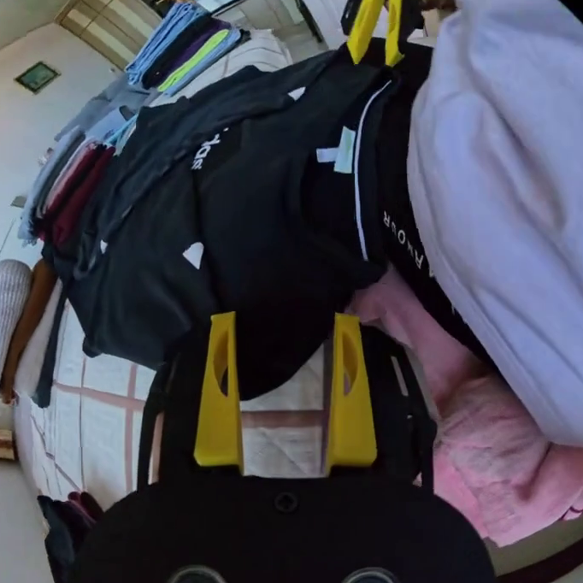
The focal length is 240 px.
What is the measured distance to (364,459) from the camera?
2.24 inches

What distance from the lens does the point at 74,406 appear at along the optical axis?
0.328 metres

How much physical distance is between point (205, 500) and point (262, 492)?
0.014m

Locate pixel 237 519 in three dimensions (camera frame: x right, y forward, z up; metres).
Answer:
(-0.012, 0.037, -0.051)

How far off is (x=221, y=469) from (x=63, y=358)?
67.6 cm

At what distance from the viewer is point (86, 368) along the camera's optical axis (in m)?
0.326

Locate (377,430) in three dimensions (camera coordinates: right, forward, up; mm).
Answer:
(28, 66, -43)

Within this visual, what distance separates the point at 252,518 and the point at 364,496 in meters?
0.027

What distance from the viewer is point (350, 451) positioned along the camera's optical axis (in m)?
0.059

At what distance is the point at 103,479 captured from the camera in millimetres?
220

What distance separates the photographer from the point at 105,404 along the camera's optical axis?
256 mm

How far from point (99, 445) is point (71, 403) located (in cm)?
20.8

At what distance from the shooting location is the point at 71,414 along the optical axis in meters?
0.332

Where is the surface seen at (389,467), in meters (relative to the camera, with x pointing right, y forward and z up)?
(0.030, 0.055, -0.050)

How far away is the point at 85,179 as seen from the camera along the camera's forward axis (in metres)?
0.592

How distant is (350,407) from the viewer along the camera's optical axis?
0.239ft
